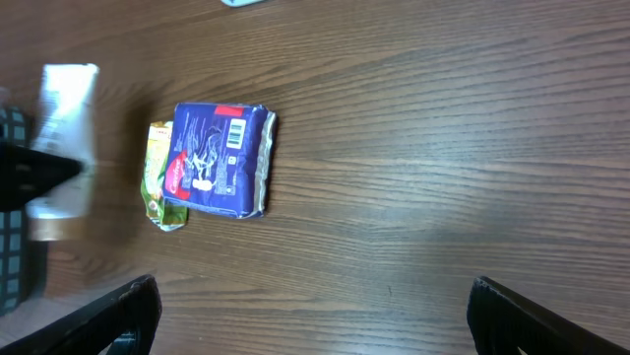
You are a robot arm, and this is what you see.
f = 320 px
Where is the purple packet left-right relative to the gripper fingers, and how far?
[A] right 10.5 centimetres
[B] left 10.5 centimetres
[B]
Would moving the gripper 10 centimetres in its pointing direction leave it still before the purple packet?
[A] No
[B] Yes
[B]
